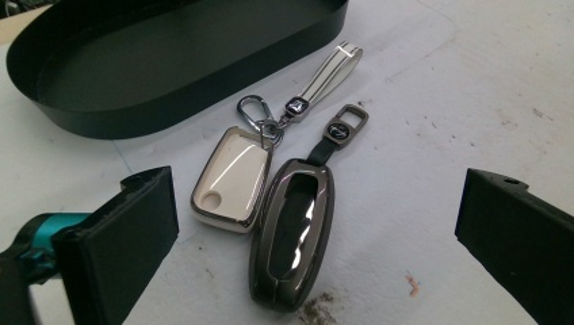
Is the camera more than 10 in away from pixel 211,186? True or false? False.
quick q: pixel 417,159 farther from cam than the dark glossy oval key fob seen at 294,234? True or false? True.
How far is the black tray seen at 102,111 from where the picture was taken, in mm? It's 186 mm away.
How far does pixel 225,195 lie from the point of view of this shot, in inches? Looks like 6.8 in.
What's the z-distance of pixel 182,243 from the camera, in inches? The camera is 6.8 in from pixel 182,243.
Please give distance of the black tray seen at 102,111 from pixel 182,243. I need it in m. About 0.098 m, straight-line.
